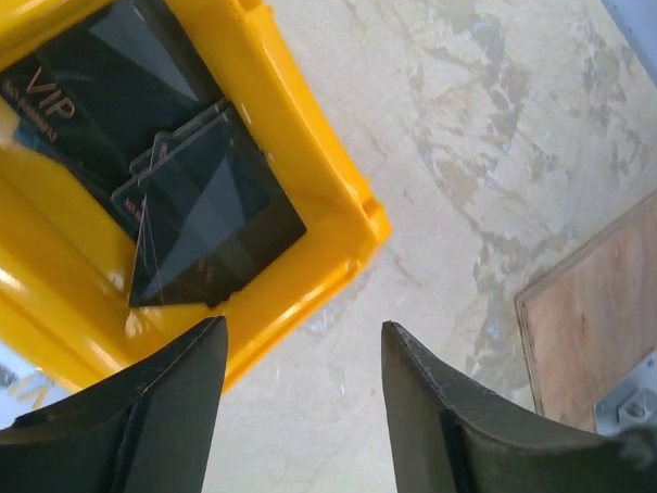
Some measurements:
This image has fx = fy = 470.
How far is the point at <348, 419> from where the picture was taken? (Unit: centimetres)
Roughly 33.1 centimetres from the viewpoint.
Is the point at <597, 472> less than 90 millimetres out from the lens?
Yes
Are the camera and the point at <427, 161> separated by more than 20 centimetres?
Yes
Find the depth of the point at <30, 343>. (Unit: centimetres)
Around 14.7 centimetres.
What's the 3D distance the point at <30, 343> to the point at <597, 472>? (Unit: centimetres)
16.0 centimetres or so.
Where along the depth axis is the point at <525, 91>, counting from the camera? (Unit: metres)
Maybe 0.320 metres.
